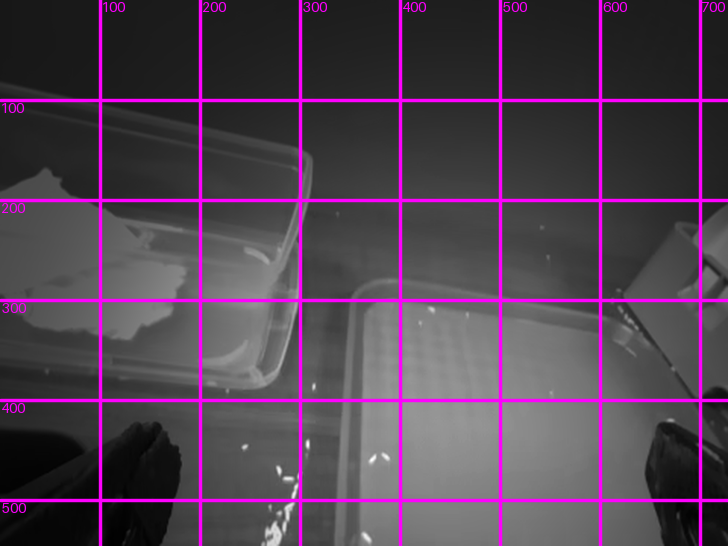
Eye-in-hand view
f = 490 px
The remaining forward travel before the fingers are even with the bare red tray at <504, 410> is 0.22 m.
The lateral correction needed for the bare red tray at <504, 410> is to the right.
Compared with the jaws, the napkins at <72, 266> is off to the left.
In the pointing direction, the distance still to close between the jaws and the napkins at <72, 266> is 0.23 m.
